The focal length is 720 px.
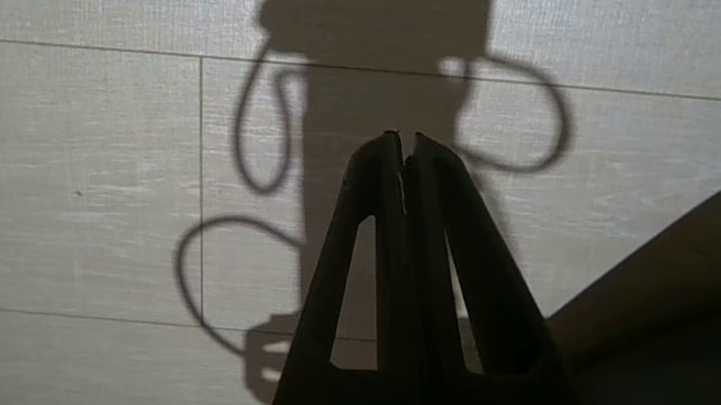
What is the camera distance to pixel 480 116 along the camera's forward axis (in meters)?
0.44

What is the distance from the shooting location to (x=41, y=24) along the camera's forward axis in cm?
41.9

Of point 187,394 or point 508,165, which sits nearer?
point 508,165

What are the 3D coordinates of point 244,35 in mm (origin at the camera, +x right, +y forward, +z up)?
(-70, 421, 100)

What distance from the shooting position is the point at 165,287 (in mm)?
494

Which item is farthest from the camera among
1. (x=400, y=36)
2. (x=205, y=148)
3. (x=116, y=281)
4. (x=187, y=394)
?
(x=187, y=394)

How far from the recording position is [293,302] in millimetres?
499

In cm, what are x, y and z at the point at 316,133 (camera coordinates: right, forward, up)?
(-2.8, 44.7, 4.4)

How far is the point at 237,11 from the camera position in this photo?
0.42 meters

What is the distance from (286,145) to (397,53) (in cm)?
9.0

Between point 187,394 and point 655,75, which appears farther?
point 187,394

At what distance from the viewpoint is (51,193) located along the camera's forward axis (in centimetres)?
46.5

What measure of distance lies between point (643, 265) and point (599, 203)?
0.189ft

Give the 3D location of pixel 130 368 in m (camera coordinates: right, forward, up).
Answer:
(-0.171, 0.525, -0.123)

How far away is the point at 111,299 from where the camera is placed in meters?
0.50

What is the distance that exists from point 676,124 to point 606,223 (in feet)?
0.25

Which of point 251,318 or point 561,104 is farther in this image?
point 251,318

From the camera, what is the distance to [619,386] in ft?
1.49

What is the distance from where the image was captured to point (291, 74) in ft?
1.41

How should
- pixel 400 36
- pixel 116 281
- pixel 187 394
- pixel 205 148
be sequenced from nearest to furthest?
pixel 400 36, pixel 205 148, pixel 116 281, pixel 187 394

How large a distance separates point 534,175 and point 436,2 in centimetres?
12.8

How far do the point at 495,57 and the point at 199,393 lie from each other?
32.4 cm

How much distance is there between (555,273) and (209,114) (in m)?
0.25
